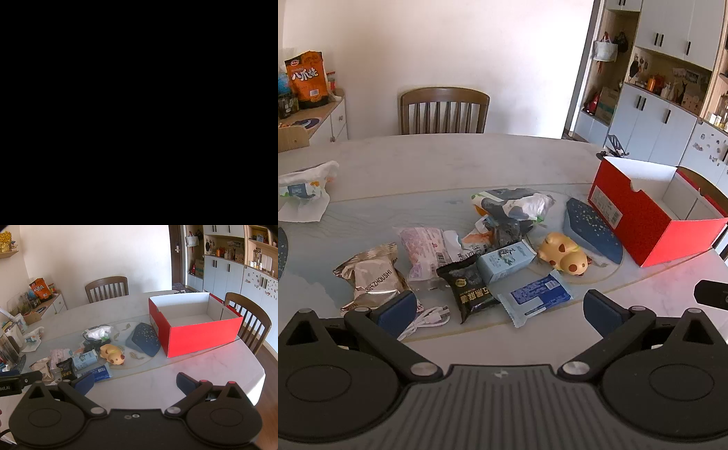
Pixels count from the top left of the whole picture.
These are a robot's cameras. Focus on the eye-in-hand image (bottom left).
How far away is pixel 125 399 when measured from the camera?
0.287 m

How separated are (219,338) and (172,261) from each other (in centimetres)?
316.0

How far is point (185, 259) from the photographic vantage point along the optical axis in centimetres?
251.2

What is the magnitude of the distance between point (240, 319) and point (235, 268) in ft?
6.500

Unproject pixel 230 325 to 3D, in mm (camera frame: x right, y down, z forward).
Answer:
(294, -56, 323)

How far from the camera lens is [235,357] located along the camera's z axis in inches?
13.01

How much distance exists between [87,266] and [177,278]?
265.1cm

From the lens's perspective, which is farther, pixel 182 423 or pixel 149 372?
pixel 149 372

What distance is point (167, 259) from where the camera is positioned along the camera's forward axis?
48.61 inches

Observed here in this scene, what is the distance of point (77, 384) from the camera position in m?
0.090

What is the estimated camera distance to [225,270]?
157.3cm

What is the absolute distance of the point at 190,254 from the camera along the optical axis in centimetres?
241.1

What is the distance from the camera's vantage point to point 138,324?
52.0 cm

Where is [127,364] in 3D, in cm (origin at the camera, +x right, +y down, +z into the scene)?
(-2.6, 6.2, 36.9)

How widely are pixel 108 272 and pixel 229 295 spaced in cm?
118.3

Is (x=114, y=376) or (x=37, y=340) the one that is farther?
(x=37, y=340)

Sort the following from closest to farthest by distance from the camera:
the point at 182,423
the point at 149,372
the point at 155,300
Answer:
the point at 182,423
the point at 149,372
the point at 155,300
